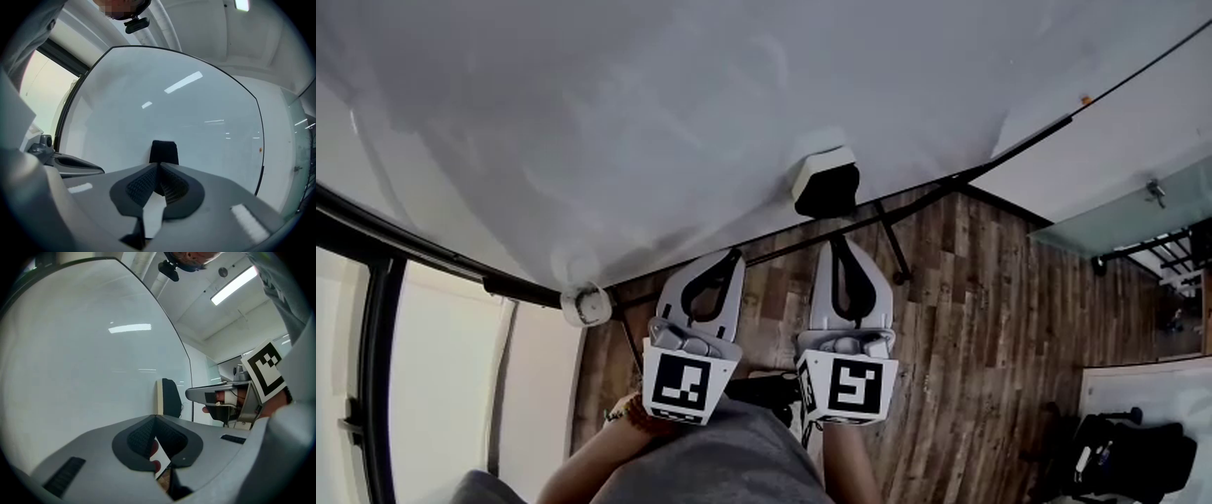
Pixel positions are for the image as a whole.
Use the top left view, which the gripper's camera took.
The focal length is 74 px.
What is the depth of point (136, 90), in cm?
22.7
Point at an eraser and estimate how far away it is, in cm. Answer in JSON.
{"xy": [163, 150], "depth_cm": 15.9}
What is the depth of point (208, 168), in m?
0.191
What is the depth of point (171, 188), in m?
0.073
